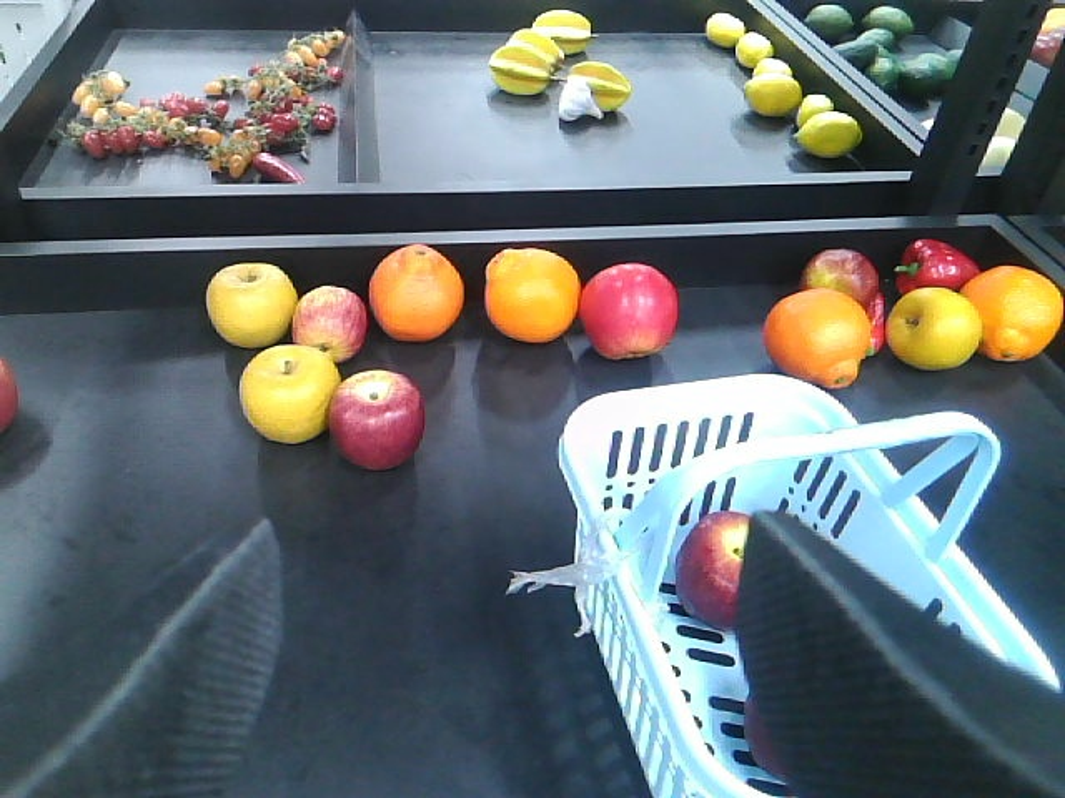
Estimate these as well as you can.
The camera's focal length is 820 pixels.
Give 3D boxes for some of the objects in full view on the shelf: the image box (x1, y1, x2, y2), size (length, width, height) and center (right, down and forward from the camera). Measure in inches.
1. yellow apple: [240, 344, 341, 444]; [2.9, 2.3, 2.6]; [-7.8, 0.2, 26.7] in

